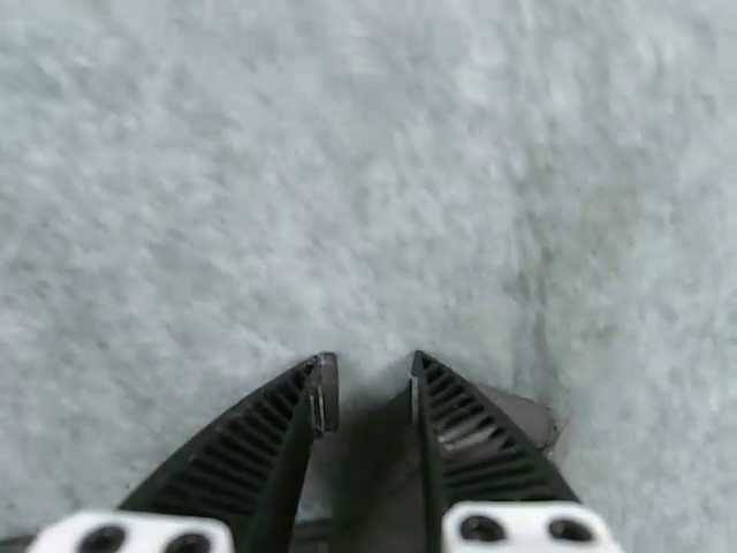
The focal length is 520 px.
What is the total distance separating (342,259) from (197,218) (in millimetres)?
31

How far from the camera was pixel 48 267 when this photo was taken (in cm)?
11.0

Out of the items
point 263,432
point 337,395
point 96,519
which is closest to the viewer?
point 96,519

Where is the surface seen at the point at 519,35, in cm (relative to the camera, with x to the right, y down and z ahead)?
(3.1, -4.5, 10.1)

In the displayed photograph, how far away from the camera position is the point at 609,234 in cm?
11.8

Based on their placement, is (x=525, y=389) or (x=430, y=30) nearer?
(x=430, y=30)

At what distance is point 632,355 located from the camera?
12.8 cm

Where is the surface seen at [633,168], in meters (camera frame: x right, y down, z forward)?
(0.059, -0.022, 0.112)

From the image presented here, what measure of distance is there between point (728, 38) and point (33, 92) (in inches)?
5.35

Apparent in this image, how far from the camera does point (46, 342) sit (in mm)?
116

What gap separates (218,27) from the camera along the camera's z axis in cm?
9.7

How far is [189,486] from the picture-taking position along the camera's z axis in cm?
8.4

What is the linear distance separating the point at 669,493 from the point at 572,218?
0.298ft

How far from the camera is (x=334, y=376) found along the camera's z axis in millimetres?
119

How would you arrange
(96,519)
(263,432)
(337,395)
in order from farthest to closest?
(337,395)
(263,432)
(96,519)

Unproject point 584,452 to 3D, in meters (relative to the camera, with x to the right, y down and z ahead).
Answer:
(0.060, 0.048, 0.140)

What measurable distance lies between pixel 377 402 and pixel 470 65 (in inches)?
3.10

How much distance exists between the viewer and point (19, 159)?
10.3 cm

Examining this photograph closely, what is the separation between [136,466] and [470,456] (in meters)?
0.085

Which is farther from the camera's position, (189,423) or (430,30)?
(189,423)

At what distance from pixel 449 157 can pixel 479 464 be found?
0.059m

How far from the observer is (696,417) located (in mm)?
139

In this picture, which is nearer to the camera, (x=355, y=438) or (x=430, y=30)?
(x=430, y=30)
